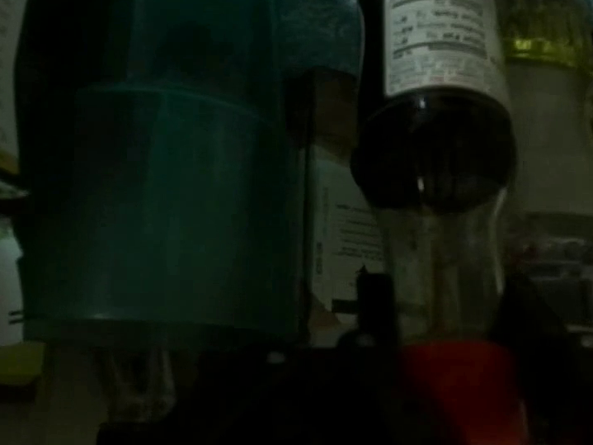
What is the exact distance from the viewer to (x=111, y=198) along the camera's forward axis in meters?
0.15

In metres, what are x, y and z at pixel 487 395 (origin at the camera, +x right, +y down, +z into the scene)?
(0.044, 0.039, 0.134)

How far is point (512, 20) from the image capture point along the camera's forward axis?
0.715 ft

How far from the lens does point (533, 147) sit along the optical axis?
20.1 cm

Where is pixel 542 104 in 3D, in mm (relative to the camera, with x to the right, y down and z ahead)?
(85, -41, 206)

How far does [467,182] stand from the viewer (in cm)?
16.2

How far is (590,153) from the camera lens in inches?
8.01

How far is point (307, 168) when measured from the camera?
24.4 cm

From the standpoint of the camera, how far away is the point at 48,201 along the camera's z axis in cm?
14.6

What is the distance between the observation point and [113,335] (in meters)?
0.15

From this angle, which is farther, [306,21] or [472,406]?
[306,21]

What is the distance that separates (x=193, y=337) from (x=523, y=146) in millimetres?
126

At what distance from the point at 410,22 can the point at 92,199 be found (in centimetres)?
10.5

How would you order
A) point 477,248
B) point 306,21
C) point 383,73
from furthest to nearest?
point 306,21
point 383,73
point 477,248

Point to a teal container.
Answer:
(152, 214)

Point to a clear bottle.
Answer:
(552, 132)

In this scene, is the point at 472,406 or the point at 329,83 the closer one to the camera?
the point at 472,406

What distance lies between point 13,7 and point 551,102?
165 millimetres

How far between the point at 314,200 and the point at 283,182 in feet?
0.17
